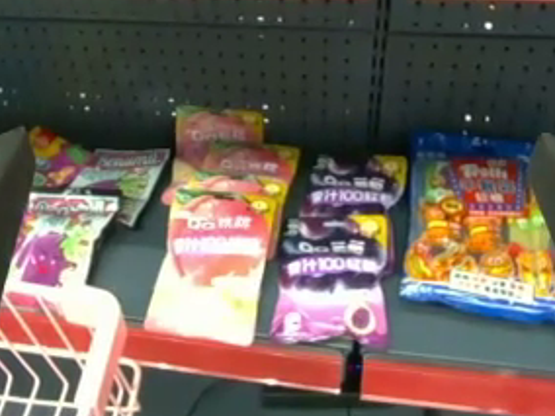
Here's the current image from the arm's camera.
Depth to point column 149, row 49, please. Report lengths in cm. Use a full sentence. Point column 149, row 49 has a depth from the camera of 73.1 centimeters.
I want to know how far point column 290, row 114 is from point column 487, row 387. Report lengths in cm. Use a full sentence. The distance from point column 290, row 114 to point column 487, row 387 is 37.4 centimeters.
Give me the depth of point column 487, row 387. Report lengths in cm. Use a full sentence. Measured from the camera, point column 487, row 387 is 58.6 centimeters away.
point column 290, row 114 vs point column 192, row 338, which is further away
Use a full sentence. In this photo, of point column 290, row 114 and point column 192, row 338, the more distant one is point column 290, row 114.
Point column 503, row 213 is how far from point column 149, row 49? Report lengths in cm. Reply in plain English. Straight-line distance, point column 149, row 49 to point column 503, row 213: 42.9 centimeters.
